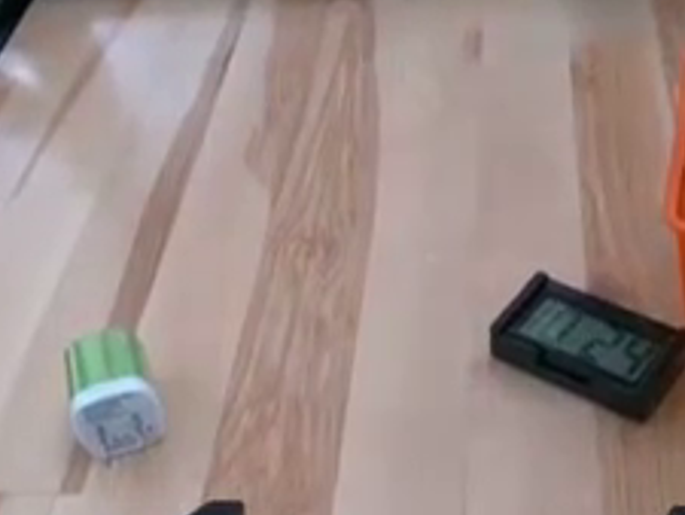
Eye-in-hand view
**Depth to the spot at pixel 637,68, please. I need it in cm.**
49.0

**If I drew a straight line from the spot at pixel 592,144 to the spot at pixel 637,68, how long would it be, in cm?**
6.6

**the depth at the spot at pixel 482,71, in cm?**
50.7

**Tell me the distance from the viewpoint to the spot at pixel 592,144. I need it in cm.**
44.9

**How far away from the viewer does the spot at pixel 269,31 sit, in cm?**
56.8

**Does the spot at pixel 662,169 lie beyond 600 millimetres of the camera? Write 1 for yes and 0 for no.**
0

